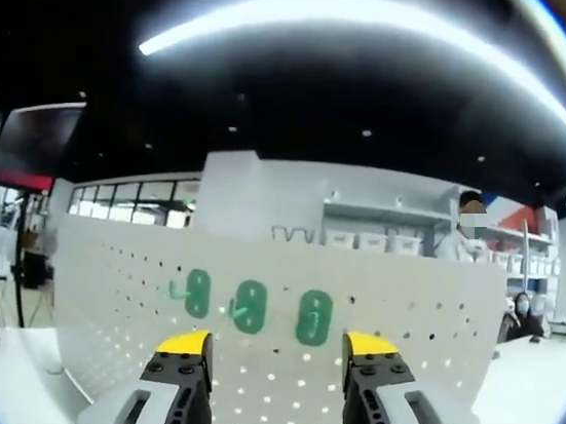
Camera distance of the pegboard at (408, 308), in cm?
Maybe 13.6 cm.

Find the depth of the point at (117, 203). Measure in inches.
Depth: 155.6 in.

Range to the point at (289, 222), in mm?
2663 mm.

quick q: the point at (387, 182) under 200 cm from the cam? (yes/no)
no

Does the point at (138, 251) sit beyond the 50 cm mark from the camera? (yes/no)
no

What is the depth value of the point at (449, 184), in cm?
That's 240.0 cm.

